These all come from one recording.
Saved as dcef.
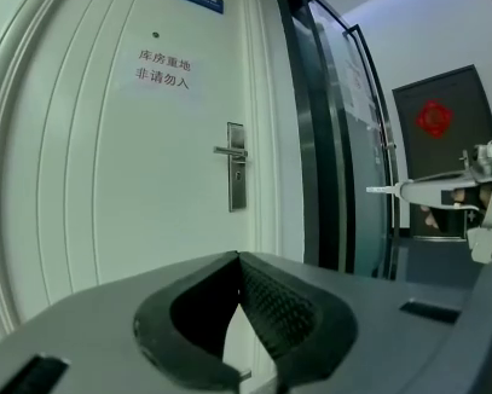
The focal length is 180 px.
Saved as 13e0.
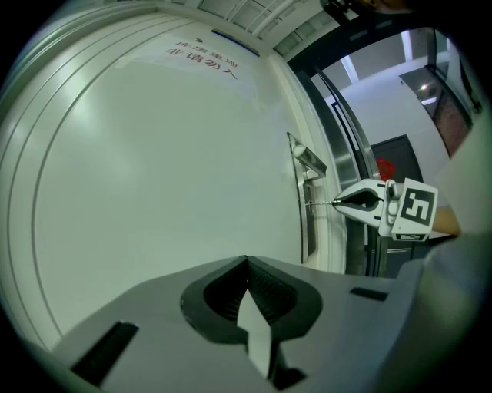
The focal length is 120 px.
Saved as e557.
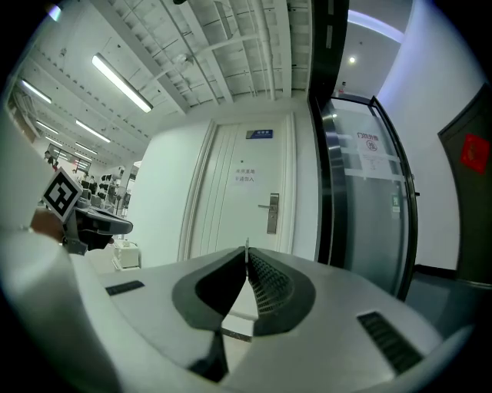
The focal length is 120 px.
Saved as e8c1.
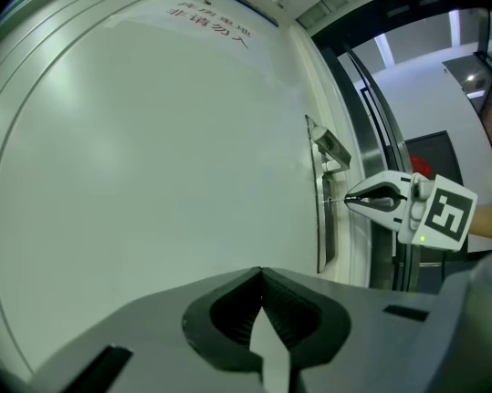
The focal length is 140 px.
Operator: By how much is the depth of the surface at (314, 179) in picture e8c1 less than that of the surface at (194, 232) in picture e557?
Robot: 79.7 centimeters
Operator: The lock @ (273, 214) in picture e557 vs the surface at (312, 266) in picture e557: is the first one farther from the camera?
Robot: Yes
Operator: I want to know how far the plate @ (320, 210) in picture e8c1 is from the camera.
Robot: Approximately 23.2 centimeters
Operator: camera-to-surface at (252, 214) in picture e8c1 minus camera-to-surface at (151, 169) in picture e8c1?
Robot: Approximately 4.7 centimeters
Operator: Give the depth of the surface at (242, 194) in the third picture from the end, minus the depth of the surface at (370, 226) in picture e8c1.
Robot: -11.2 centimeters
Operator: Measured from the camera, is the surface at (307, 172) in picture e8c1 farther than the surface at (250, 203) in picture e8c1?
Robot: Yes
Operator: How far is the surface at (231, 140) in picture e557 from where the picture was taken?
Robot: Approximately 131.3 centimeters
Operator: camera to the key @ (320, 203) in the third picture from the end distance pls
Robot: Approximately 27.2 centimeters
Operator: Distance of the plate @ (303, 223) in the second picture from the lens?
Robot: Approximately 24.6 centimeters
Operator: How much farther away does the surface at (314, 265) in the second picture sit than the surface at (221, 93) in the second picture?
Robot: Approximately 7.8 centimeters
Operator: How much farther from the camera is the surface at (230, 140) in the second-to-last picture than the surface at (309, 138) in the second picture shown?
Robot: 97.3 centimeters
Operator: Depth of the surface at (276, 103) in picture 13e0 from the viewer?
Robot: Approximately 30.4 centimeters
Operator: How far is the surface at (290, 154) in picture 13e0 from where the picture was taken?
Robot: Approximately 27.6 centimeters
